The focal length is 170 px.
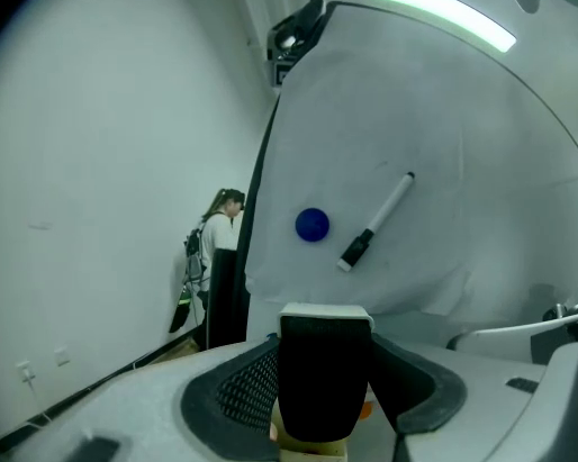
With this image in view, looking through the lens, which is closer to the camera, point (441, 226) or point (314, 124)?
point (441, 226)

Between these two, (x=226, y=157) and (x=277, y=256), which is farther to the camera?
(x=226, y=157)

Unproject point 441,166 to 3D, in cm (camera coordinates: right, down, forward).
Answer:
(15.3, -7.3, 13.1)

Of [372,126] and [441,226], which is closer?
[441,226]

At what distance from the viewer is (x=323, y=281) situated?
14.3 centimetres

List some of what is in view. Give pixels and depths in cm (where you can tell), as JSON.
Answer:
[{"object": "marker", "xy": [378, 220], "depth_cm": 13.5}, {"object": "whiteboard", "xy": [437, 155], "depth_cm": 13.2}, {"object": "ceiling light strip", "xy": [435, 9]}, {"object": "blue magnet", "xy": [313, 225], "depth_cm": 14.6}]

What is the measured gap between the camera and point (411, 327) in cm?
12.2

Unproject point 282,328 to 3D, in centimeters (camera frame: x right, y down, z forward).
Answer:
(-0.5, 5.2, 8.2)

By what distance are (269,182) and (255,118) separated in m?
2.541

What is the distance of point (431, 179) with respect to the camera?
0.439 ft

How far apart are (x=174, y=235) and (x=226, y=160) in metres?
1.006

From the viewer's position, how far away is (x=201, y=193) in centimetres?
165.6

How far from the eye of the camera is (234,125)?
73.23 inches

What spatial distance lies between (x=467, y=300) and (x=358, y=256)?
139 mm

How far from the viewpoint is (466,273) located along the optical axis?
11.6 cm

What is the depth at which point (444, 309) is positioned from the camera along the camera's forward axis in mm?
112

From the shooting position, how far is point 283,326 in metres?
0.082

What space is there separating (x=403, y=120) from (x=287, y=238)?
0.569 ft
